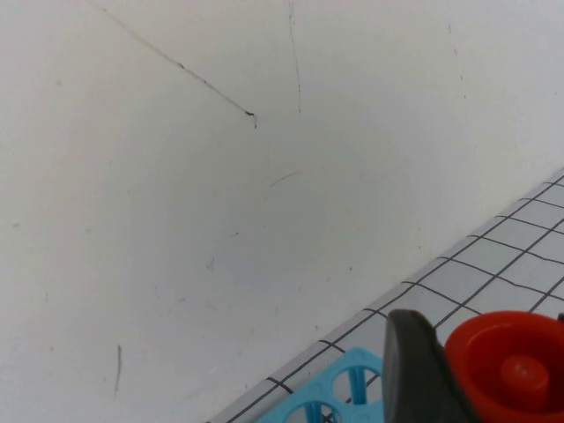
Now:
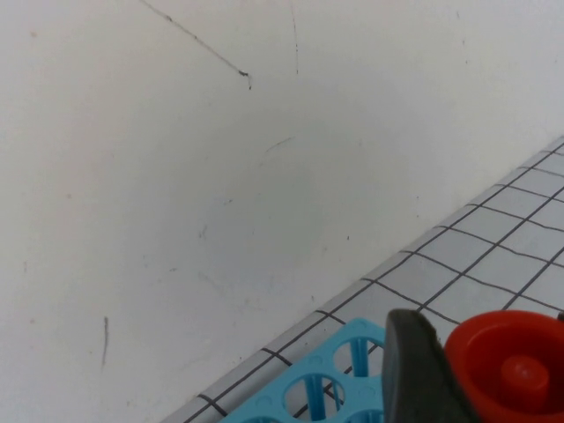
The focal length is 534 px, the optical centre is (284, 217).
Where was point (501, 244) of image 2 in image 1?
[501, 276]
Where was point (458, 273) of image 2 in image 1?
[458, 304]
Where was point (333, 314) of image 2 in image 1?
[336, 343]
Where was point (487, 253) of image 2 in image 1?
[487, 284]
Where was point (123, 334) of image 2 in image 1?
[133, 361]
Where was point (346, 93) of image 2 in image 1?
[347, 131]
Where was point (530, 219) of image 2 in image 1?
[530, 251]
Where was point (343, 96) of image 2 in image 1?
[344, 134]
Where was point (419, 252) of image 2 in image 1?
[420, 283]
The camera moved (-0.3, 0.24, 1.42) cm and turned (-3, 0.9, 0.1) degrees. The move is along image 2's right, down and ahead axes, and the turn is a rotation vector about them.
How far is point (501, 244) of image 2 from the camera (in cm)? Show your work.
In image 1: (501, 276)
Lens distortion: small
Corrected for the turn = (501, 276) rotated by (3, -0.9, -0.1) degrees = (490, 247)
Disparity in x = 490 − 501 = -11 px
Pixels from centre = 490 − 284 = 206 px
Depth = (focal length × move right − pixels from centre × move ahead) / disparity = (534 × (-0.3) − 206 × 1.42) / (-11) = (-160.2 − 292.52) / (-11) = -452.72 / (-11) = 41.2 cm
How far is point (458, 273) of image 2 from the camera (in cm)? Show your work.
In image 1: (458, 304)
Lens distortion: small
Corrected for the turn = (458, 304) rotated by (3, -0.9, -0.1) degrees = (448, 275)
Disparity in x = 448 − 458 = -10 px
Pixels from centre = 448 − 284 = 164 px
Depth = (focal length × move right − pixels from centre × move ahead) / disparity = (534 × (-0.3) − 164 × 1.42) / (-10) = (-160.2 − 232.88) / (-10) = -393.08 / (-10) = 39.3 cm
